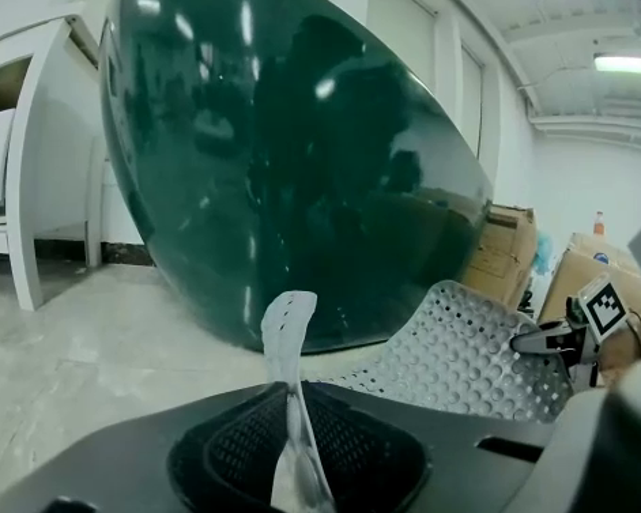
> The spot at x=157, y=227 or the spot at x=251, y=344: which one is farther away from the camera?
The spot at x=251, y=344
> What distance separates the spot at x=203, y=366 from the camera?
29.9 centimeters
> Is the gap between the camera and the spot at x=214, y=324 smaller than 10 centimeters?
No
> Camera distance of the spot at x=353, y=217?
30.7 centimeters
